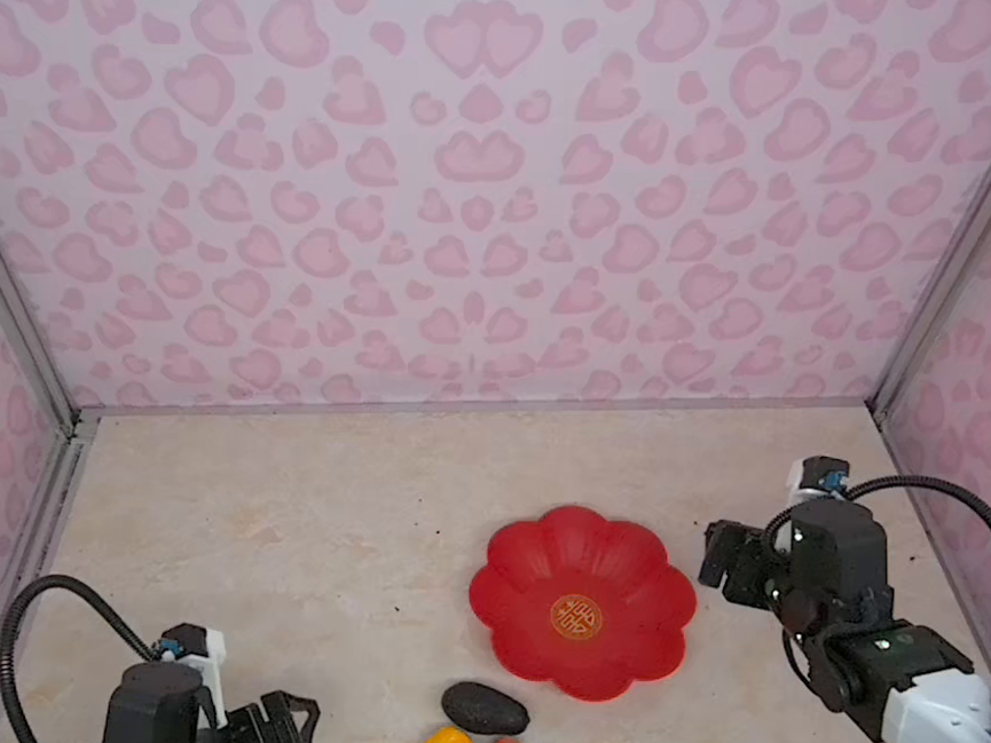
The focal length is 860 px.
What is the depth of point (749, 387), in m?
1.259
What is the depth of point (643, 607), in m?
1.011
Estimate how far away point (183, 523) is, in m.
1.115
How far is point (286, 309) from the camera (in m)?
1.143
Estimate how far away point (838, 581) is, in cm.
63.0
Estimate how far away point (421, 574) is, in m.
1.057
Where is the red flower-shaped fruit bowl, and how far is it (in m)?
(588, 606), 1.023 m
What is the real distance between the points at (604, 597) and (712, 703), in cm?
17.1
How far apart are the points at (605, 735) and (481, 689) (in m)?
0.143
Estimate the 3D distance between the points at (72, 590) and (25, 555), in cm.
54.1
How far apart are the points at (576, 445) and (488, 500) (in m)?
0.158
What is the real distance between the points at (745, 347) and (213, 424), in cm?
75.9
